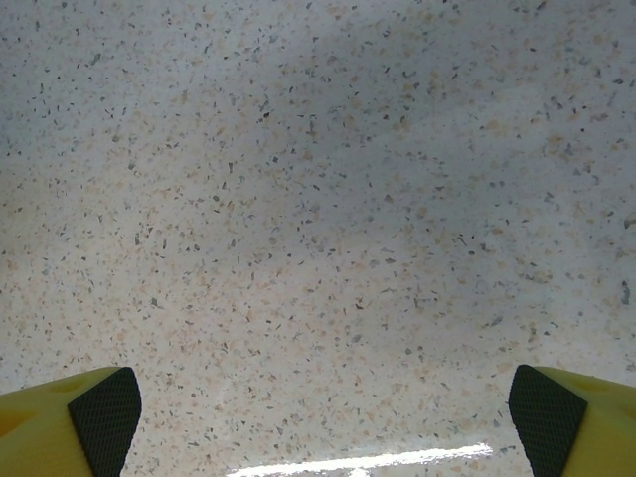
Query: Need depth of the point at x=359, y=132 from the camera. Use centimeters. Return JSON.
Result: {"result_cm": 15.9}
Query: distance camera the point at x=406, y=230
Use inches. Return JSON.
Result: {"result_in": 6.0}
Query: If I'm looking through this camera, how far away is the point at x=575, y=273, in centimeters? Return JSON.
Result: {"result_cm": 13.6}
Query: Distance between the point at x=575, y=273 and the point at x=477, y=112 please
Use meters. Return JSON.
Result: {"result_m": 0.068}
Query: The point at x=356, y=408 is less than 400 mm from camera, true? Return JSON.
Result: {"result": true}
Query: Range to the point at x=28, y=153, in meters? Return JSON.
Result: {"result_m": 0.211}
